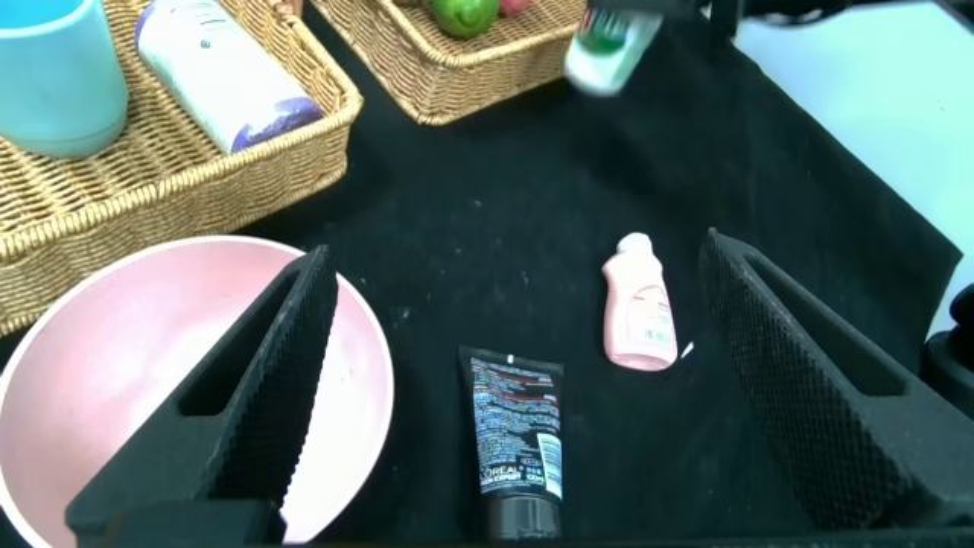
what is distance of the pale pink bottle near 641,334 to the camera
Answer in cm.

35.3

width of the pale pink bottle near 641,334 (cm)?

4.6

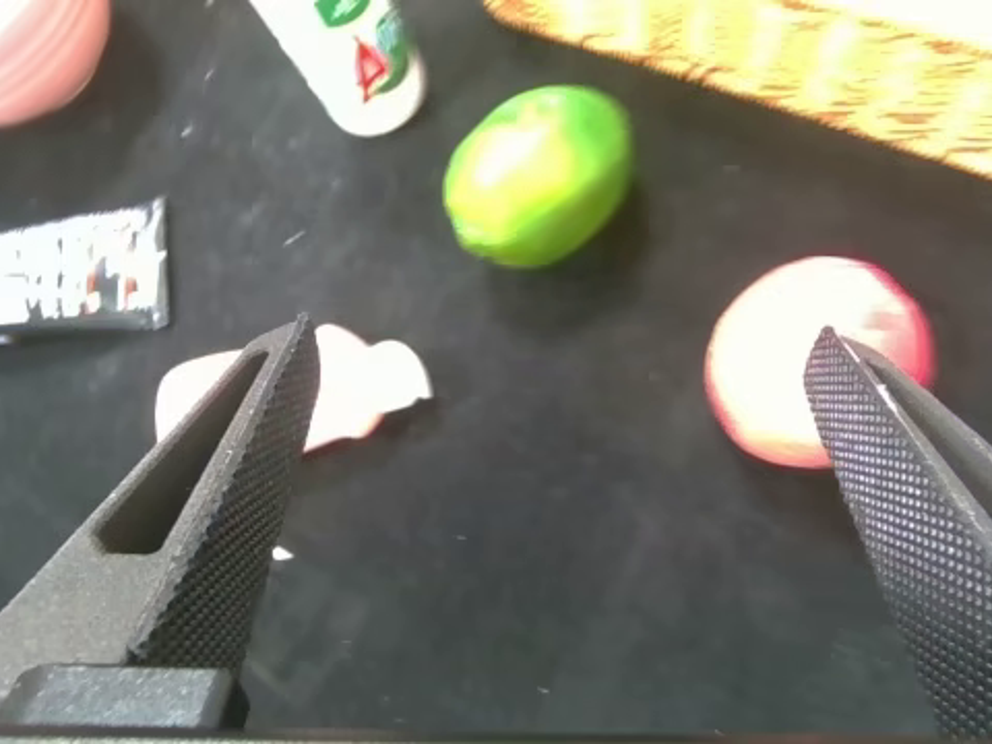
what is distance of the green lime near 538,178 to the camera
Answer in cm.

25.2

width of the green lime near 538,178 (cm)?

7.4

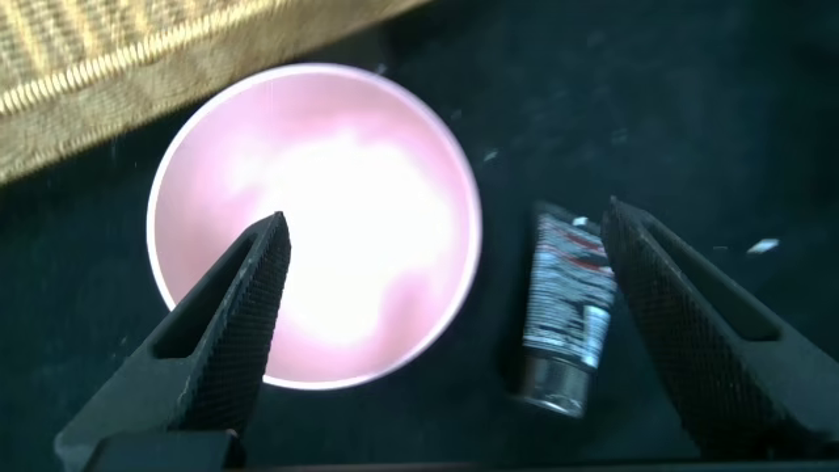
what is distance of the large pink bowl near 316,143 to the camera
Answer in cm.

24.1

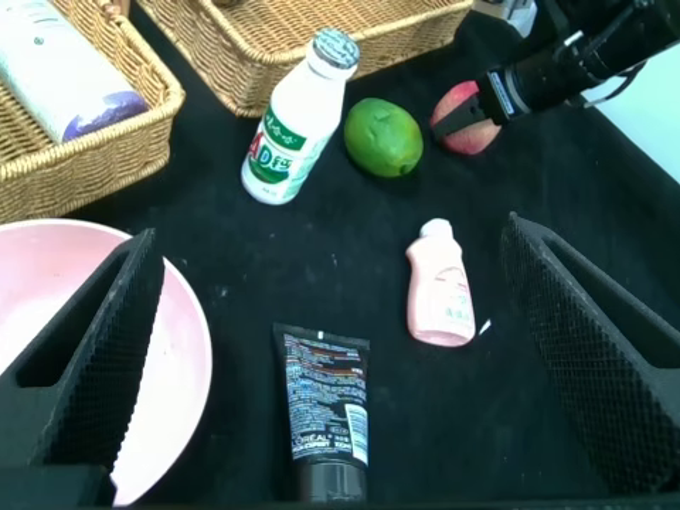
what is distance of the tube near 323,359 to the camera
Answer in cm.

31.8

